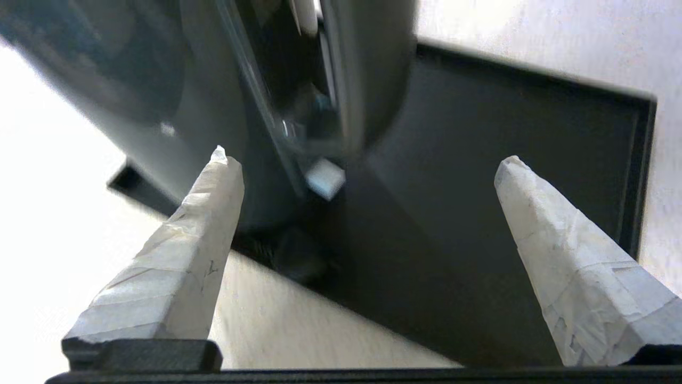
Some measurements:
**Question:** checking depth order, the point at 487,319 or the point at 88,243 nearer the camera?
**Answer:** The point at 487,319

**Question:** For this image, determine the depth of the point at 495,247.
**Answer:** 226 mm

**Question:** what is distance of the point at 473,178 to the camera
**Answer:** 252 mm

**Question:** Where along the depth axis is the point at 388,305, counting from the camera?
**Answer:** 214 mm

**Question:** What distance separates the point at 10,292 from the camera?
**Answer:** 245 mm

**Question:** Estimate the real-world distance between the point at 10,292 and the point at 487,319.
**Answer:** 330 mm

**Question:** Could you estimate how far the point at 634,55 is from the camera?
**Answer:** 307 mm

